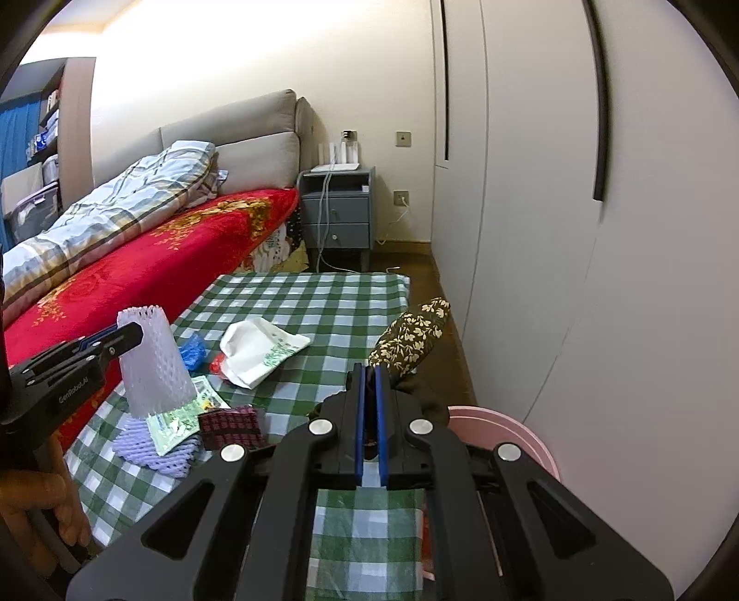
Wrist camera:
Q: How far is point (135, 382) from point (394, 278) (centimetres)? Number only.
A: 55.8
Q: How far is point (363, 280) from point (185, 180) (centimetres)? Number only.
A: 93.1
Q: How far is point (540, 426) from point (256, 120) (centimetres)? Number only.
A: 156.2
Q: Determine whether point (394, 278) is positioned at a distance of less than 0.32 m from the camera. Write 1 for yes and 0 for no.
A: 0
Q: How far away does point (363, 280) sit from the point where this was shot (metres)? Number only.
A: 0.646
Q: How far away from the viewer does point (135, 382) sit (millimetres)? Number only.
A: 161
